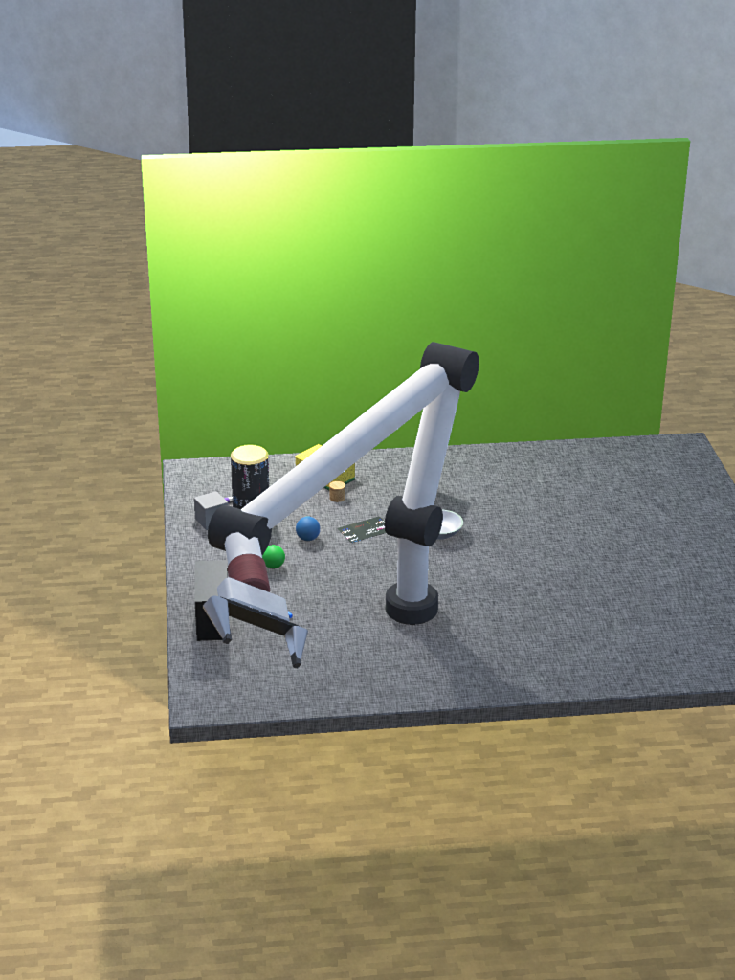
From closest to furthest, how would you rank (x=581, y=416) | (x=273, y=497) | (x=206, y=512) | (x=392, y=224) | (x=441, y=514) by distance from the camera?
(x=273, y=497)
(x=441, y=514)
(x=206, y=512)
(x=392, y=224)
(x=581, y=416)

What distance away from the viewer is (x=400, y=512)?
2642mm

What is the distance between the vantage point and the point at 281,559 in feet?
9.320

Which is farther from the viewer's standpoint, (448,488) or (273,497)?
(448,488)

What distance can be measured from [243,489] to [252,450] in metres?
0.071

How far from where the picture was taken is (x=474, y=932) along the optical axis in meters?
3.281

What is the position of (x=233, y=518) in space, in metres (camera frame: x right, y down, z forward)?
(-0.196, 0.041, 2.471)

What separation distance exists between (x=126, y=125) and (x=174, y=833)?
4211 millimetres

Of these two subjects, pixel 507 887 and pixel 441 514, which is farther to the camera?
pixel 507 887

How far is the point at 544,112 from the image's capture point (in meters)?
5.995

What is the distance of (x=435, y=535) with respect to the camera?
2.668 m

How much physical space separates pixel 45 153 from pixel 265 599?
5.157 m

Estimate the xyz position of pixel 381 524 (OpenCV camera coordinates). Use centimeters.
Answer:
(2.4, 6.2, 298.1)

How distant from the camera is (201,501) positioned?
296.3 cm

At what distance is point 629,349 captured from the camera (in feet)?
11.562

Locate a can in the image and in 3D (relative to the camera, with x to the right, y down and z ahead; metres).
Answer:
(249, 474), at (-0.205, -0.027, 2.937)

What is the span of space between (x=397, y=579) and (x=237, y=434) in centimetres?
90.4

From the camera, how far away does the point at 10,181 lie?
6855 mm

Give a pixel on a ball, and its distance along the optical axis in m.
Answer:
(274, 557), 2.834 m
